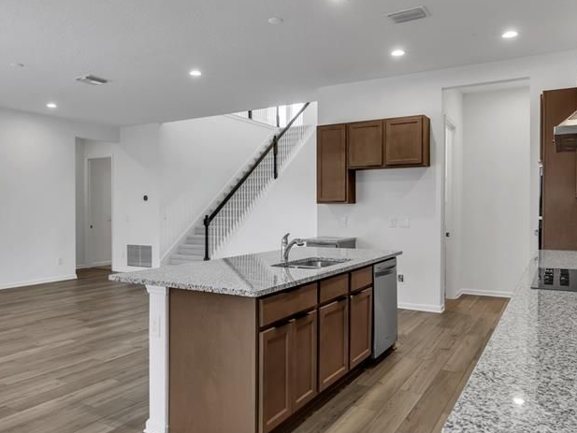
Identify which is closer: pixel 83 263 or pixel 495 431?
pixel 495 431

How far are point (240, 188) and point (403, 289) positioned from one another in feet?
15.5

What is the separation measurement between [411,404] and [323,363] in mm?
685

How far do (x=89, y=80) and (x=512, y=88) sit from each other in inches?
224

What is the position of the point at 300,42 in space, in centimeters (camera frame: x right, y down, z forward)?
(12, -172, 453)

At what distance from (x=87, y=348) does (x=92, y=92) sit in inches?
146

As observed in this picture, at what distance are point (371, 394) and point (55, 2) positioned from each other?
3.82 metres

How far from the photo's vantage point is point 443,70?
5620mm

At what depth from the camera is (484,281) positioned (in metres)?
6.95

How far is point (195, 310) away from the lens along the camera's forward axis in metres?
2.62

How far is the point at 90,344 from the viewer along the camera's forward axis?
4.53m

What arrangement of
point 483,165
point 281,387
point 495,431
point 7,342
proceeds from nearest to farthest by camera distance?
1. point 495,431
2. point 281,387
3. point 7,342
4. point 483,165

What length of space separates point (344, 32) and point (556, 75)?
2.49 meters

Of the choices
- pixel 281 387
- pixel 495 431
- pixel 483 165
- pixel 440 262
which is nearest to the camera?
pixel 495 431

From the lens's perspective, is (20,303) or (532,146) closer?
(532,146)

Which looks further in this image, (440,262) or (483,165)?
(483,165)

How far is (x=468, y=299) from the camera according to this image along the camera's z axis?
6.67 metres

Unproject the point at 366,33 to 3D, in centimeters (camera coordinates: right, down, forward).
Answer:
(72, -171, 430)

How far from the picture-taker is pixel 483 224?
690cm

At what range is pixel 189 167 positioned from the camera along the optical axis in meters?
9.67

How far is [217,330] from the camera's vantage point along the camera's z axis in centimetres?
254

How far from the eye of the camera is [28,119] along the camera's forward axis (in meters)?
7.70

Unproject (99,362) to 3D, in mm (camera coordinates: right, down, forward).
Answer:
(-1625, 1246, 4026)
